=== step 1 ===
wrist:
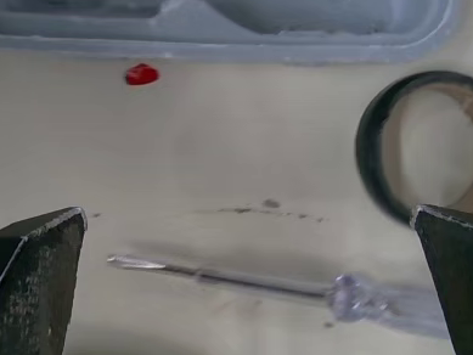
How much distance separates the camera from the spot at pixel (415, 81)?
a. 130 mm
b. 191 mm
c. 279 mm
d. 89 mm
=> a.
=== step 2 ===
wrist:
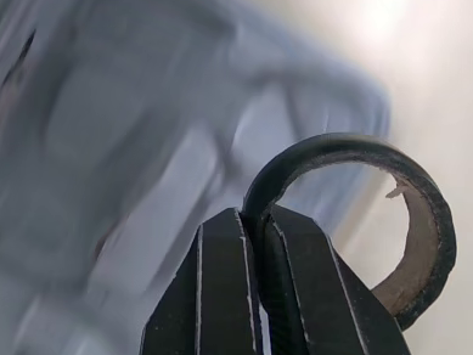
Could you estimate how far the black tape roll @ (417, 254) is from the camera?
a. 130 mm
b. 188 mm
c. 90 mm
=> c.
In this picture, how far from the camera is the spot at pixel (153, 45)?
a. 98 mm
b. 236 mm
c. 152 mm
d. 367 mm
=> c.
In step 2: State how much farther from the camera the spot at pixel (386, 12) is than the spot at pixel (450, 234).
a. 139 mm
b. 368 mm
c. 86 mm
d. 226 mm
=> c.
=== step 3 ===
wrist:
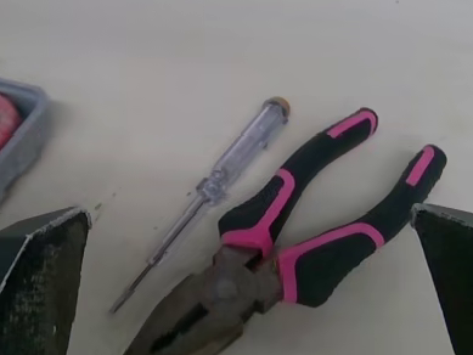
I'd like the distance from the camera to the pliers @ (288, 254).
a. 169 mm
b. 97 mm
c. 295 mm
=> a.
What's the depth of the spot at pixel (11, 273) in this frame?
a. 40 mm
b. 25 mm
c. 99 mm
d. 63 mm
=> d.
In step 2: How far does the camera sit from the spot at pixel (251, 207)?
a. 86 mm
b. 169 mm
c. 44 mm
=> a.
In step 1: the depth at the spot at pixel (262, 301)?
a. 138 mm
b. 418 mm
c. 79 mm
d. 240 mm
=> a.
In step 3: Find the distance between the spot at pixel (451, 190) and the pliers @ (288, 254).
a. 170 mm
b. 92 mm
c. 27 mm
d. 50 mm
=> b.
